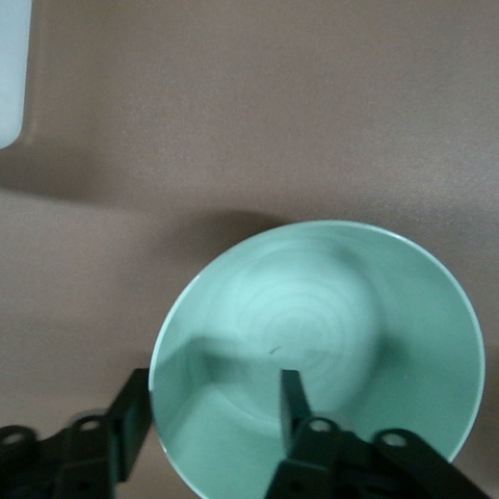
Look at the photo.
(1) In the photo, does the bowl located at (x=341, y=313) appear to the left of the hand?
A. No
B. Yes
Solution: A.
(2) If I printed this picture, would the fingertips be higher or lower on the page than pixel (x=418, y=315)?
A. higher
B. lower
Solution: B.
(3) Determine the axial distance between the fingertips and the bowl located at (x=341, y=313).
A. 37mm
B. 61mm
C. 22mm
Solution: C.
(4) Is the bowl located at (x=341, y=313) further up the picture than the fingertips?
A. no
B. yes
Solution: B.
